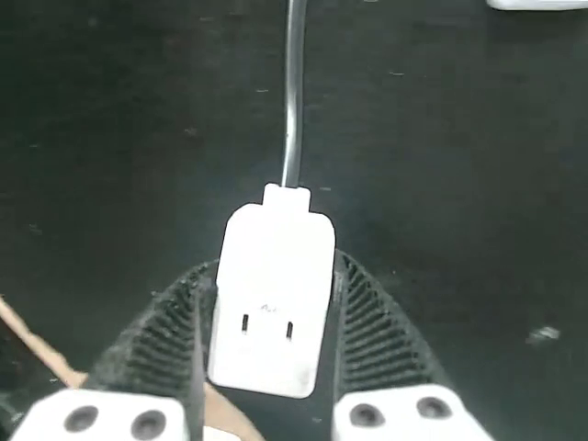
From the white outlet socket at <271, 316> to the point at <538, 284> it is 0.167 m.
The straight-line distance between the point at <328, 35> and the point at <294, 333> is 0.132 m.
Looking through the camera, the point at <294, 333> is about 0.116 m away.
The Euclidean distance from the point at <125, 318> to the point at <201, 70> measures 0.122 m.
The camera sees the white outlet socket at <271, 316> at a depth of 0.117 m.
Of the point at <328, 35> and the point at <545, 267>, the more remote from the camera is the point at <545, 267>.
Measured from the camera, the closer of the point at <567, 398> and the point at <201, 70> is the point at <201, 70>.
